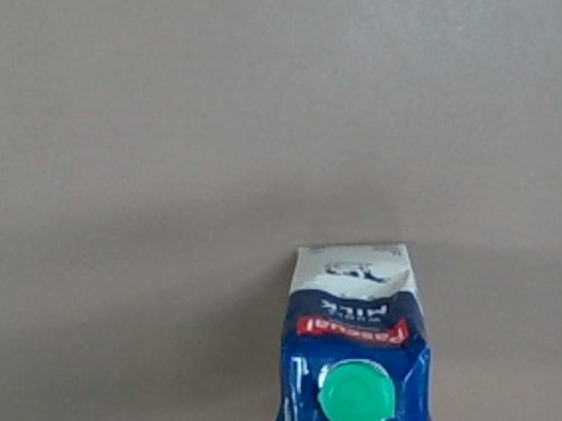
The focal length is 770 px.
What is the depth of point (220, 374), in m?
0.558
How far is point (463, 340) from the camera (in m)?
0.551
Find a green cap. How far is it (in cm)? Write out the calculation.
Location: (357, 388)
Opposite edges: (319, 395), (395, 395)
Size in pixels = 395 - 319 = 76 px
Actual size ~ 3.4 cm
Distance = focal length * actual size / size in pixels = 770 * 3.4 / 76 = 34.4 cm
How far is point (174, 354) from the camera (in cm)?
55.4
